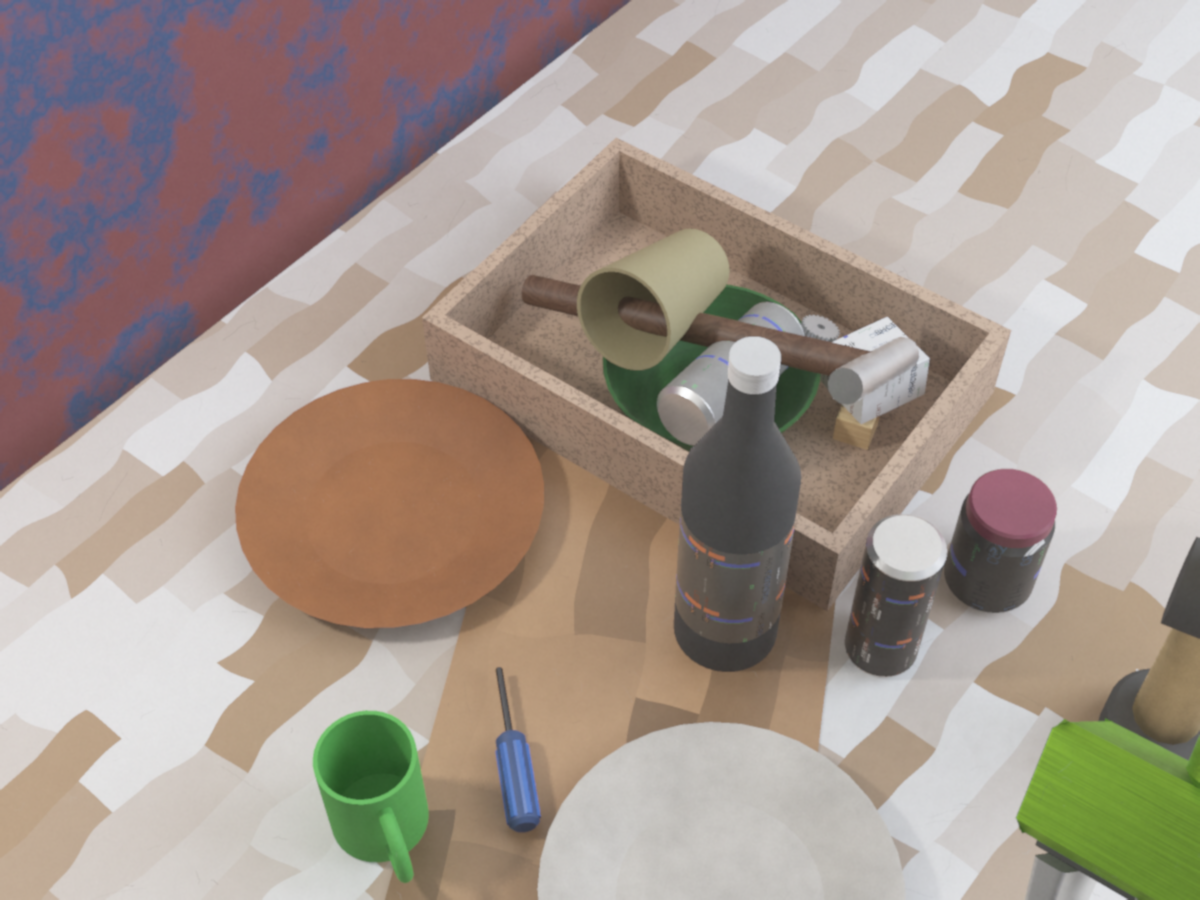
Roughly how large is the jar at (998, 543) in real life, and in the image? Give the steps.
Physical span ≈ 11.0 cm
Endpoints: (977, 609), (1023, 471)
Span in the image = sqrt((1023 - 977)^2 + (609 - 471)^2) = 145 px
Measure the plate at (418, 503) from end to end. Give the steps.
Physical span ≈ 23.3 cm
Endpoints: (236, 503), (543, 503)
Span in the image = 543 - 236 = 307 px
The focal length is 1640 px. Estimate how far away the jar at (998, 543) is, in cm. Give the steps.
Distance from the camera = focal length * physical span / span in the image = 1640 * 11.0 / 145 = 124.4 cm
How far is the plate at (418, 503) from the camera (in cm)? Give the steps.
Distance from the camera = focal length * physical span / span in the image = 1640 * 23.3 / 307 = 124.5 cm
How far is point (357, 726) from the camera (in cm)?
106.5
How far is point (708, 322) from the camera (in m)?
1.251
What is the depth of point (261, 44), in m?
1.346
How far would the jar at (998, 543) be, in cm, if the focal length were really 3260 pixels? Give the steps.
Distance from the camera = focal length * physical span / span in the image = 3260 * 11.0 / 145 = 247.3 cm
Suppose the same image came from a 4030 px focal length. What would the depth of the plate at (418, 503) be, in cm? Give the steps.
Distance from the camera = focal length * physical span / span in the image = 4030 * 23.3 / 307 = 305.9 cm
